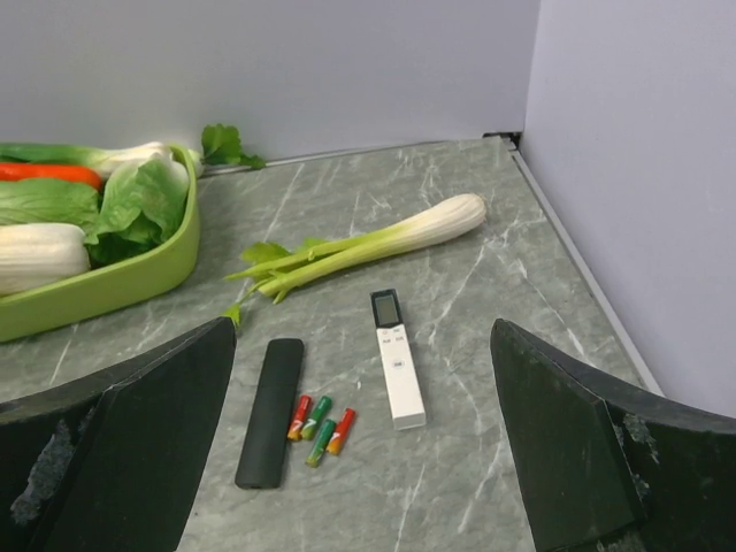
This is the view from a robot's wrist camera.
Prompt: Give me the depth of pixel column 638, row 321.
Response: Roughly 46.6 cm

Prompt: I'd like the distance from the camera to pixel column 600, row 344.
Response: Roughly 44.9 cm

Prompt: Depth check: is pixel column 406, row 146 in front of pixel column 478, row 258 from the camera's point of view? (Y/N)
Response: N

